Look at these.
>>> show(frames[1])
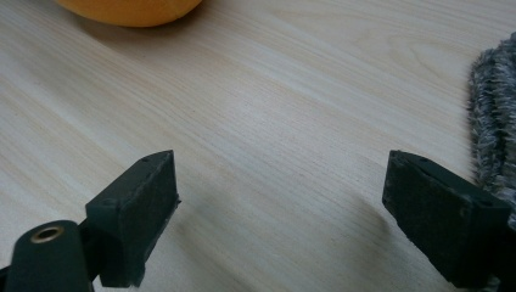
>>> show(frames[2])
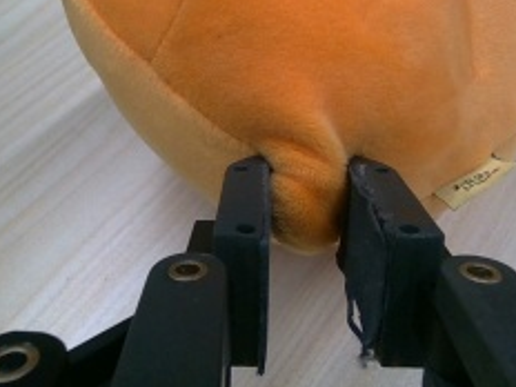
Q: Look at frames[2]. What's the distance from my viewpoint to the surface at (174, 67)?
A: around 0.099 m
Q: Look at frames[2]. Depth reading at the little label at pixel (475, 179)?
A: around 0.110 m
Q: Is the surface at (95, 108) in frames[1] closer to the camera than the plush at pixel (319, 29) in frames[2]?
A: no
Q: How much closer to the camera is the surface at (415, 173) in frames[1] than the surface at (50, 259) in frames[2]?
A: 0.090 m
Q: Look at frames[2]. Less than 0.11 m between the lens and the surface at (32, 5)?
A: no
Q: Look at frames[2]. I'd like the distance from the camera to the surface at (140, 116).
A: around 0.125 m
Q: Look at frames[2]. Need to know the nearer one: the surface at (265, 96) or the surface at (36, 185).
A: the surface at (265, 96)
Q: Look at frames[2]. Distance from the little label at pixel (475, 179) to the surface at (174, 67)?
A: around 0.072 m
